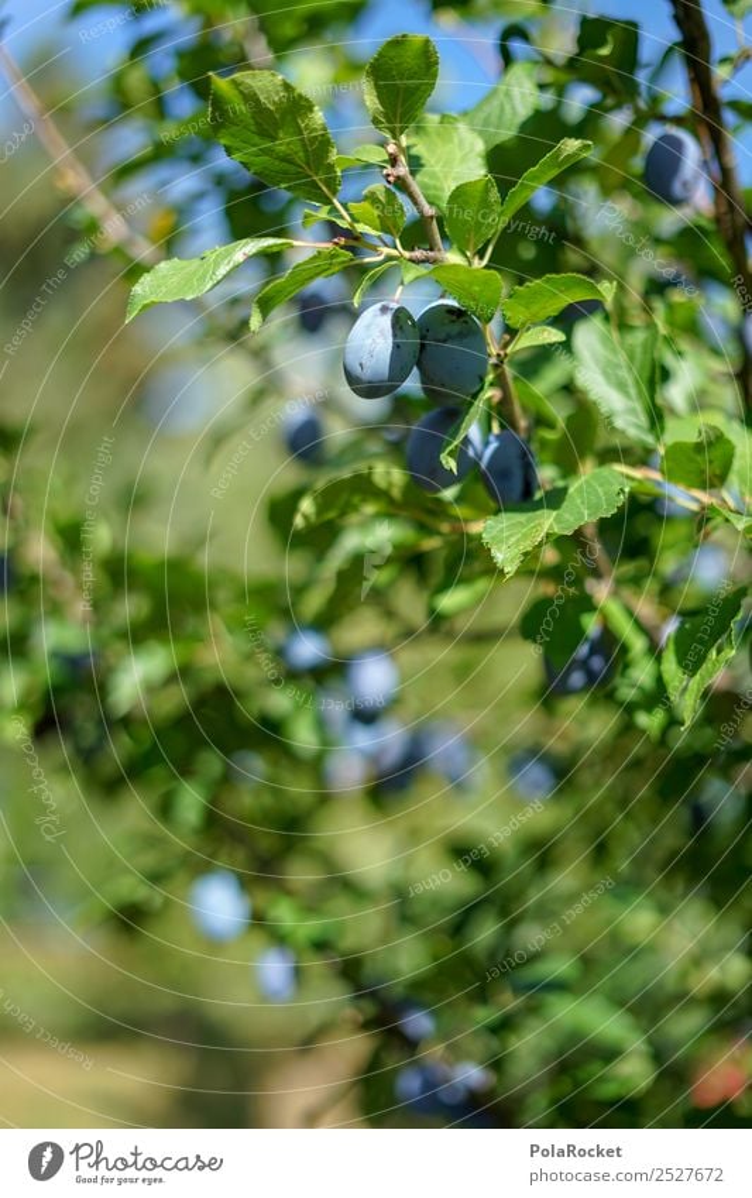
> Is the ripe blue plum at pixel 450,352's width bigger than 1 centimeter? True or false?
true
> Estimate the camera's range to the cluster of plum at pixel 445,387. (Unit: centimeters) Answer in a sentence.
In camera coordinates, the cluster of plum at pixel 445,387 has a depth of 70.2 centimeters.
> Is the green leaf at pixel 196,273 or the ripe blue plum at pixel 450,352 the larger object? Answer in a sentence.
Taking the ripe blue plum at pixel 450,352 and the green leaf at pixel 196,273 at their real sizes, the bigger is the green leaf.
